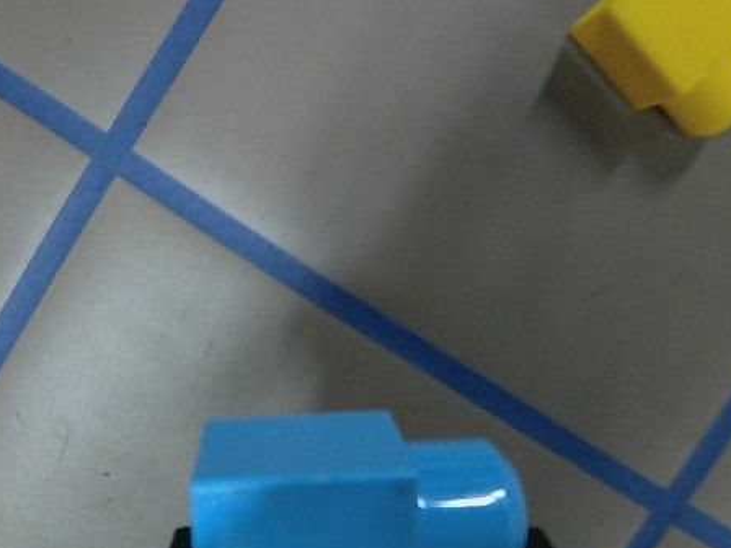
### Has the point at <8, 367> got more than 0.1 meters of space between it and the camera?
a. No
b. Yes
b.

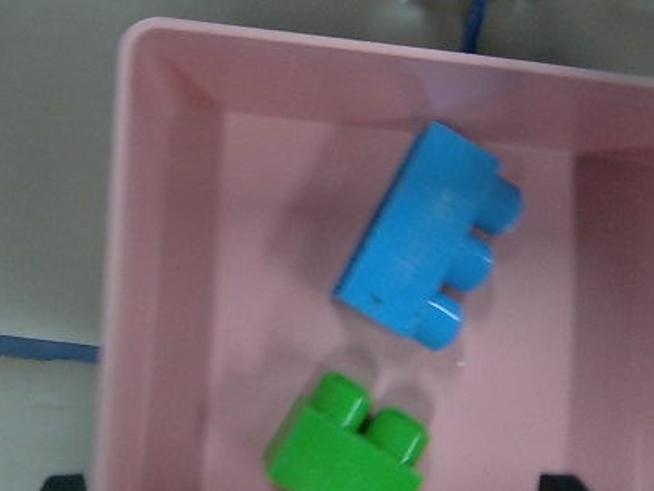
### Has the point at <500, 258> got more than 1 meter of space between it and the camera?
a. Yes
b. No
b.

